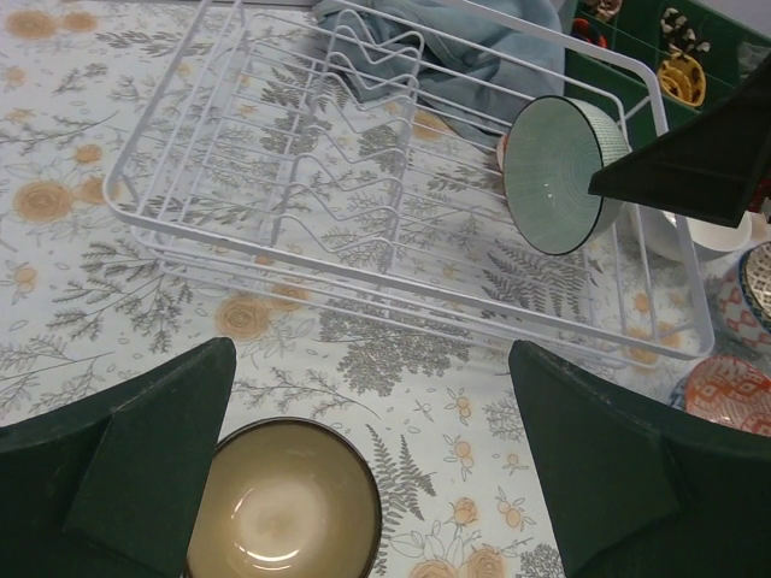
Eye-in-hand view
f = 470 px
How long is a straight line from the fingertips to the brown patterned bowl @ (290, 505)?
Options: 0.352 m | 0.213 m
0.213 m
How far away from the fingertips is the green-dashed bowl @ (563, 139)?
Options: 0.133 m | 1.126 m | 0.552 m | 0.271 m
0.271 m
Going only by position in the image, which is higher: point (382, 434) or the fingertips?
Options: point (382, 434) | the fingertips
the fingertips
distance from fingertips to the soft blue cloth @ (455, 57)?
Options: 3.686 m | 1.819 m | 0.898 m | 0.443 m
0.443 m
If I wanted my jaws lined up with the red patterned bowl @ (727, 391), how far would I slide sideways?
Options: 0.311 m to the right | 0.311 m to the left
0.311 m to the right
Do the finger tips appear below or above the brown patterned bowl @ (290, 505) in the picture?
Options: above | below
above
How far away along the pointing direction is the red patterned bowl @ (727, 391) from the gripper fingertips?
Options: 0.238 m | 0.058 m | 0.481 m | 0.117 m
0.117 m
